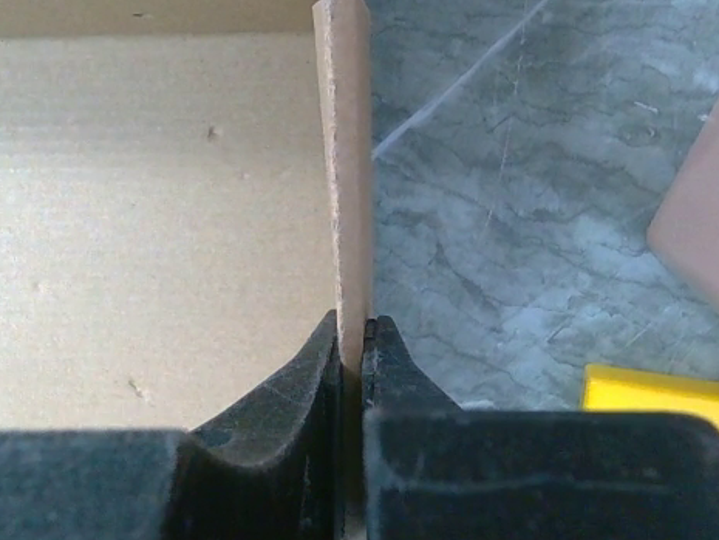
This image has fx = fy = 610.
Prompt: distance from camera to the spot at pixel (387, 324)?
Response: 13.7 centimeters

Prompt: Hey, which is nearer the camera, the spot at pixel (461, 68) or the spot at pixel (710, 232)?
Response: the spot at pixel (710, 232)

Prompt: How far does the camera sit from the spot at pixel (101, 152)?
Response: 17.6 centimeters

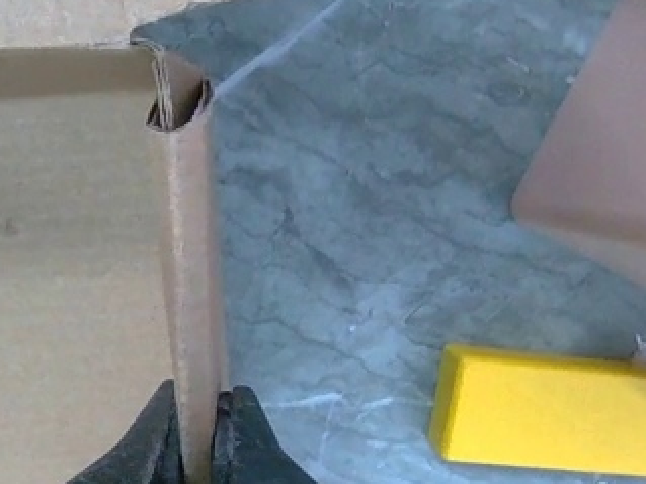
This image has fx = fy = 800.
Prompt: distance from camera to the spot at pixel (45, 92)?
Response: 16.8 centimeters

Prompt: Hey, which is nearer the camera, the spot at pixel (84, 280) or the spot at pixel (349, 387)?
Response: the spot at pixel (84, 280)

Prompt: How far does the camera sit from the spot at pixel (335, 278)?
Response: 21.2 centimeters

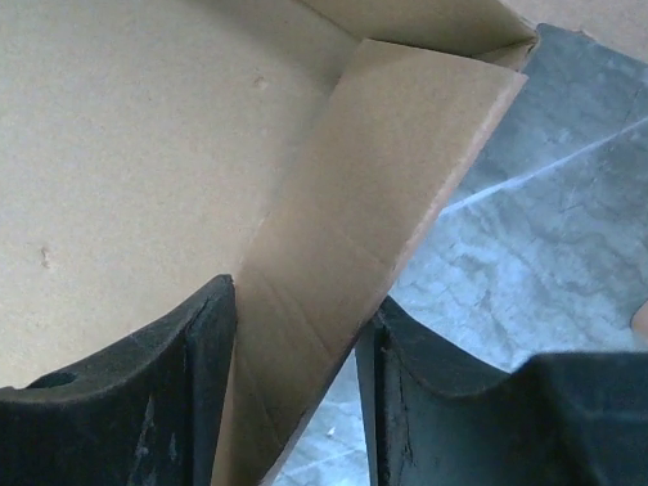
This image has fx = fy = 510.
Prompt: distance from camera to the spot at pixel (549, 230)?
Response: 17.7 centimeters

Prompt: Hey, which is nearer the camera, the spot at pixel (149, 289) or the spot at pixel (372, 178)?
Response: the spot at pixel (372, 178)

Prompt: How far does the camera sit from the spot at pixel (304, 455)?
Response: 18.9 centimeters

